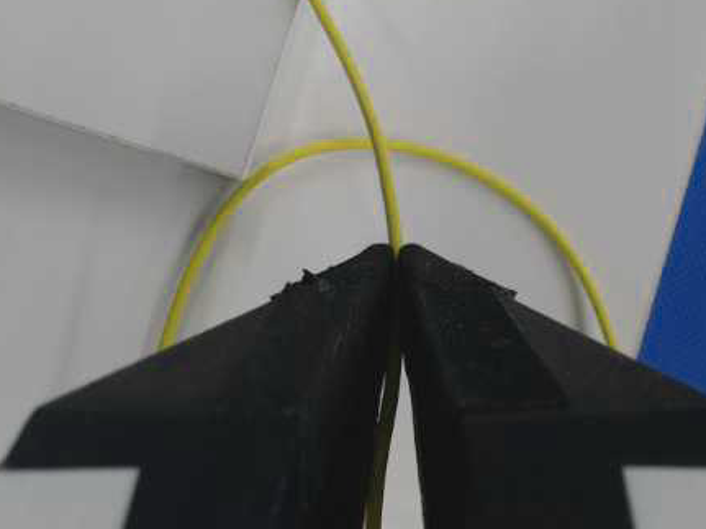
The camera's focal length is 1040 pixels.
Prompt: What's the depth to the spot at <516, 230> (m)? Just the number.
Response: 0.214

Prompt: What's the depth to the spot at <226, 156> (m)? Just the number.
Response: 0.190

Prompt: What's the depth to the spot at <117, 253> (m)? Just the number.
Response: 0.206

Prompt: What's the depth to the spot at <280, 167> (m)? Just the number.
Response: 0.207

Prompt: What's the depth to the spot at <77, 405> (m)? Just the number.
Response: 0.079

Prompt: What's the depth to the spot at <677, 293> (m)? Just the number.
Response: 0.227

